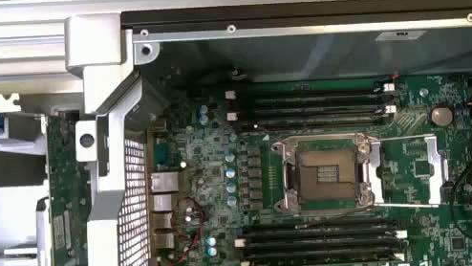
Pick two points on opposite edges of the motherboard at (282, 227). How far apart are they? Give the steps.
Actual size ≈ 27.6 cm
Edges: (158, 231), (452, 222)
Size in pixels = sqrt((452 - 158)^2 + (231 - 222)^2) = 294 px
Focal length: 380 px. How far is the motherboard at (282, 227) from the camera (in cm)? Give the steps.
Depth = focal length * actual size / size in pixels = 380 * 27.6 / 294 = 35.7 cm
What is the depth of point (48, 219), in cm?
29.7
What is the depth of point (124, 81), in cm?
21.8
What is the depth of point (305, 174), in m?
0.357
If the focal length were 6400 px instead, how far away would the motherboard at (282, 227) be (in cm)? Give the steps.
Depth = focal length * actual size / size in pixels = 6400 * 27.6 / 294 = 600.8 cm
